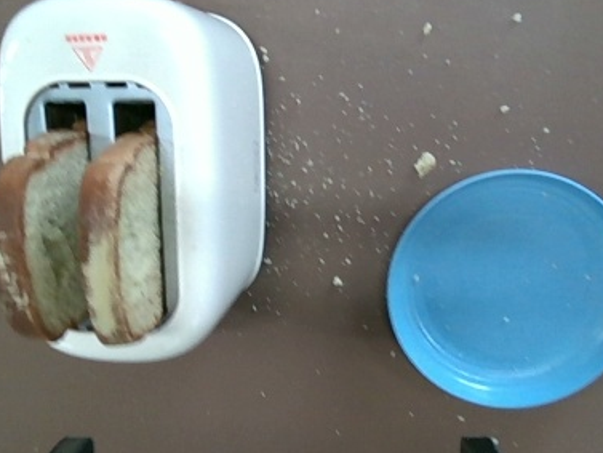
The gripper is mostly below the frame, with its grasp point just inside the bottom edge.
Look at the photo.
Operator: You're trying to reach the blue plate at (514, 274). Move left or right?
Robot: That's right.
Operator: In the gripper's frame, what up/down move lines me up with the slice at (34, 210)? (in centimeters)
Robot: Go 5.3 centimeters up.
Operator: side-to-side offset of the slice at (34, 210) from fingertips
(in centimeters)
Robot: That's 13.1 centimeters left.
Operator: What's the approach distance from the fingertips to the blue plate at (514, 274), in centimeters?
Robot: That'd be 34.3 centimeters.
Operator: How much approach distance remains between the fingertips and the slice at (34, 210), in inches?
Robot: About 5.8 inches, forward only.
